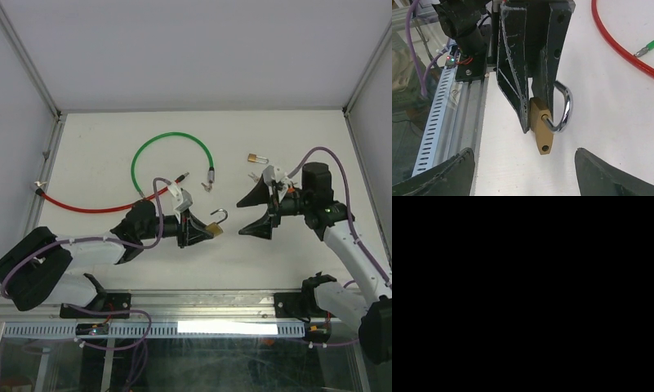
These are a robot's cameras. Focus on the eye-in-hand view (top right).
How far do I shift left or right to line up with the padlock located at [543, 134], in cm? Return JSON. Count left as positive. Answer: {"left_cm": -1.6}
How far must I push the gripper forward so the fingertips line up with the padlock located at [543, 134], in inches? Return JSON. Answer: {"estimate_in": 1.8}
